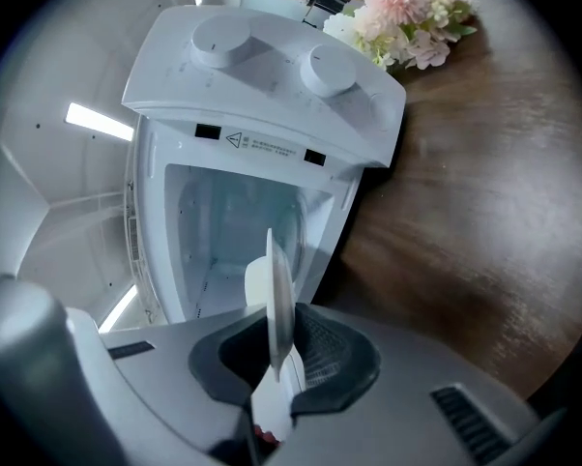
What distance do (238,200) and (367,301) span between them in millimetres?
375

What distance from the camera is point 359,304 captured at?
162mm

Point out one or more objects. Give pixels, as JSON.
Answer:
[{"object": "dish", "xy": [280, 300]}]

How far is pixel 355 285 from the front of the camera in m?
0.174

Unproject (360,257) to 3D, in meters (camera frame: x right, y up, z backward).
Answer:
(0.088, -0.031, -0.175)

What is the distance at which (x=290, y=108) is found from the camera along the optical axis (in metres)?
0.088

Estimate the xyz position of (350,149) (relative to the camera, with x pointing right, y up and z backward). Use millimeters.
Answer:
(53, 76, -116)

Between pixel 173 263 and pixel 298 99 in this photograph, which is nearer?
pixel 298 99

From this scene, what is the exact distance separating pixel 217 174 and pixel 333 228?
12.67 inches

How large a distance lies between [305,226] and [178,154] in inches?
7.38

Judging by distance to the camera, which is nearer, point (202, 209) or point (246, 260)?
point (202, 209)

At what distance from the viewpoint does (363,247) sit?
17.2cm

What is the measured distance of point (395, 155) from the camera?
132 mm

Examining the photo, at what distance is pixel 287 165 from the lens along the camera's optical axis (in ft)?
0.444

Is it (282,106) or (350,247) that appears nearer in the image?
(282,106)

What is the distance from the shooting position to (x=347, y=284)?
0.188 metres

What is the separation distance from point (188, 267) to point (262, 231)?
9.12 inches

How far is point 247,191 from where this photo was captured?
382 millimetres
